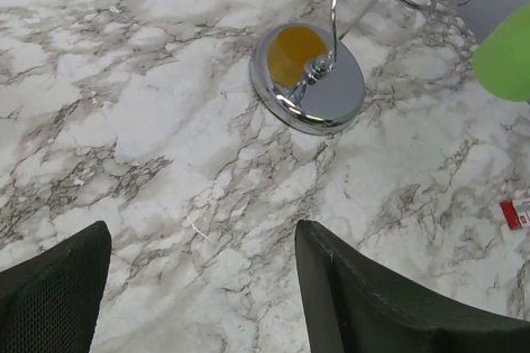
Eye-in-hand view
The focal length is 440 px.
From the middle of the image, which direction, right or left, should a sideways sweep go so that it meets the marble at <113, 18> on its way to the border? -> Left.
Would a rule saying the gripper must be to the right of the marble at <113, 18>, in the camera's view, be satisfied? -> Yes.
